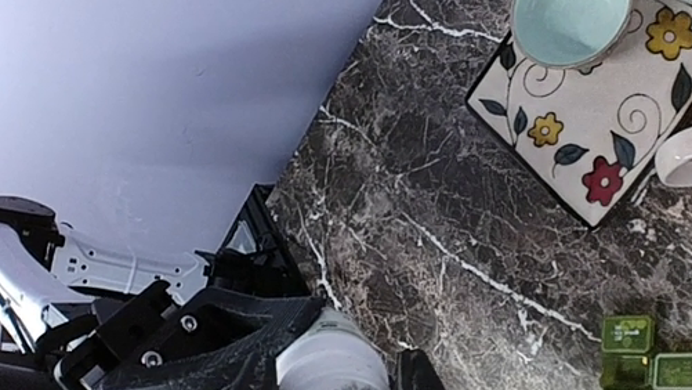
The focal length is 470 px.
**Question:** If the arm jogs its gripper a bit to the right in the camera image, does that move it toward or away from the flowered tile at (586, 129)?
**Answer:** toward

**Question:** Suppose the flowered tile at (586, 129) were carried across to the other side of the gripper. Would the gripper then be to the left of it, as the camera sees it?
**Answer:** no

